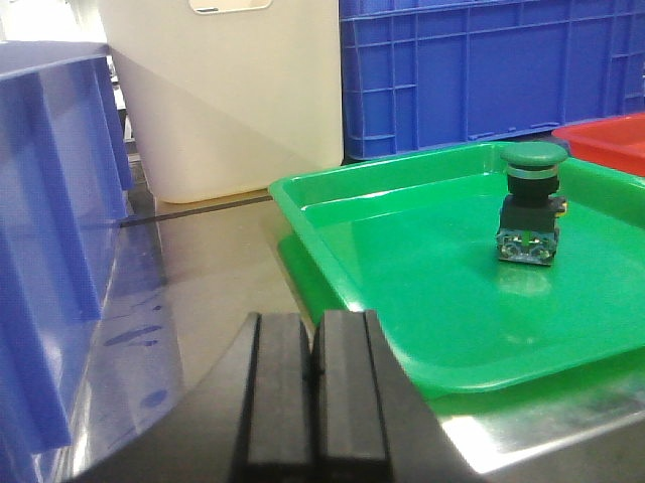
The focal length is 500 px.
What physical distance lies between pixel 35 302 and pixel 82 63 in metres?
0.24

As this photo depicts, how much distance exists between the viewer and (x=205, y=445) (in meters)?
0.07

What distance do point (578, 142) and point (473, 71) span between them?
0.512 ft

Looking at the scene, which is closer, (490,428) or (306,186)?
(490,428)

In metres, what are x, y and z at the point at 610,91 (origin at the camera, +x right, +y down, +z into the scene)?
(0.384, -0.163, 0.639)

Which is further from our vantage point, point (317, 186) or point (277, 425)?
point (317, 186)

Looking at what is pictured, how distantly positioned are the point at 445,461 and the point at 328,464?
0.052 ft

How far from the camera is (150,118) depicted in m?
0.48

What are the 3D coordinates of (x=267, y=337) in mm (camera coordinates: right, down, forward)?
(-8, 24, 101)

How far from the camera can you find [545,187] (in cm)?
30.3

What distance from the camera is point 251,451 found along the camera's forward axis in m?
0.07

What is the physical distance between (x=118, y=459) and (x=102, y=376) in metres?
0.23

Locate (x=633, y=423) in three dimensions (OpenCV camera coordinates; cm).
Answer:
(12.1, 7.6, 18.6)

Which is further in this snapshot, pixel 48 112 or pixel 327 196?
pixel 327 196

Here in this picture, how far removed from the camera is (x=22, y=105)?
0.755 feet

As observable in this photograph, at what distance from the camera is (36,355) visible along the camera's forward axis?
189 millimetres

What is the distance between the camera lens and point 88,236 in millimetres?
328

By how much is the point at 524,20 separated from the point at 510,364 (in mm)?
505

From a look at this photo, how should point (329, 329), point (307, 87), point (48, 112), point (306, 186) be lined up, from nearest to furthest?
point (329, 329), point (48, 112), point (306, 186), point (307, 87)

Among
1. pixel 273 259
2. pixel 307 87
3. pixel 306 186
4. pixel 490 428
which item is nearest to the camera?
pixel 490 428

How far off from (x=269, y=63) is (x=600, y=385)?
393 mm

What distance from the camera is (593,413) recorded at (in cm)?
19.2

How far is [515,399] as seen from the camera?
203 mm
